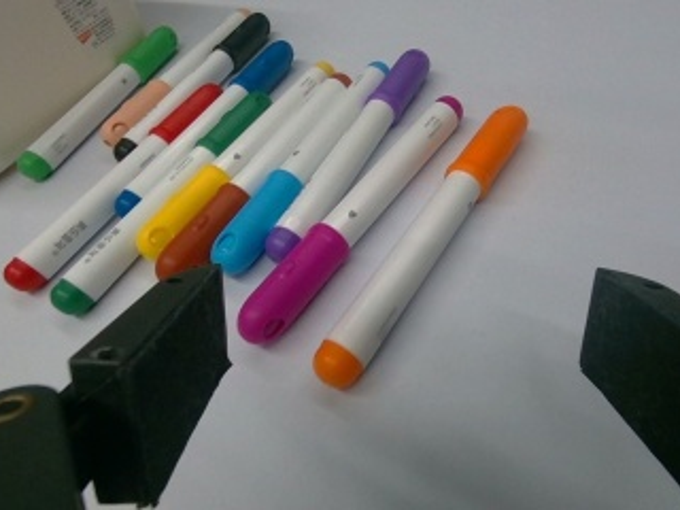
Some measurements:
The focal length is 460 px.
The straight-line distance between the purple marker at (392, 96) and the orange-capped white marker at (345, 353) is 132 millimetres.
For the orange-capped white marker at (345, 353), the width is 13 millimetres.
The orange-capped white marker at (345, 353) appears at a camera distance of 138 millimetres.
